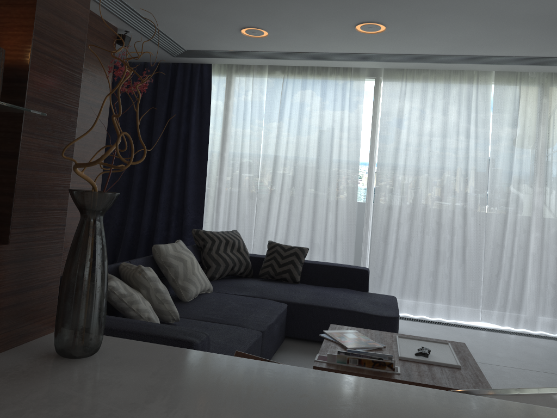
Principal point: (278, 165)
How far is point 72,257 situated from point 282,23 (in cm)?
259

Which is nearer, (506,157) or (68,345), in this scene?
(506,157)

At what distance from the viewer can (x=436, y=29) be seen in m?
3.87

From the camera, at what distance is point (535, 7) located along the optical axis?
331 centimetres

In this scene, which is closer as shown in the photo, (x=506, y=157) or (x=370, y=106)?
(x=506, y=157)

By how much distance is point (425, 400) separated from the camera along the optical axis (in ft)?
2.99

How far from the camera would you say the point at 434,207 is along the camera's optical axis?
16.3 feet

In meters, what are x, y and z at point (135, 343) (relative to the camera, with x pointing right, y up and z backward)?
(-0.33, -0.40, -1.10)

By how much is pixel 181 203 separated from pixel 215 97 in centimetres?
129

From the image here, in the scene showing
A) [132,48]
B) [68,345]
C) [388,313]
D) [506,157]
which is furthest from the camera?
[68,345]

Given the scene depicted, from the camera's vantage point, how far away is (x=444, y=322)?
4.77 m

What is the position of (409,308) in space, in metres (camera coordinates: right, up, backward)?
(1.34, -1.47, -4.94)

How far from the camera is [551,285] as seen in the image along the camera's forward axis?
15.3ft

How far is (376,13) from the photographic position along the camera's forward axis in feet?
12.0

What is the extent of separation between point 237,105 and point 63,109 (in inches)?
175

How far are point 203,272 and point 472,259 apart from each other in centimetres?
279

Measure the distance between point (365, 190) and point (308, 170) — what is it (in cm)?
66

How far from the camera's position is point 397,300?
495cm

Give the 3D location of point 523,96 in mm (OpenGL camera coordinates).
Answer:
(2477, 709, -4868)

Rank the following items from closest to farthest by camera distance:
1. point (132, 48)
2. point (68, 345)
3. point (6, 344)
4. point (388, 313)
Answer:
point (6, 344) → point (388, 313) → point (132, 48) → point (68, 345)

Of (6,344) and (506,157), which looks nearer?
(6,344)

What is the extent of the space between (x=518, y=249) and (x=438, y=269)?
81cm

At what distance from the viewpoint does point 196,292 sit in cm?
344
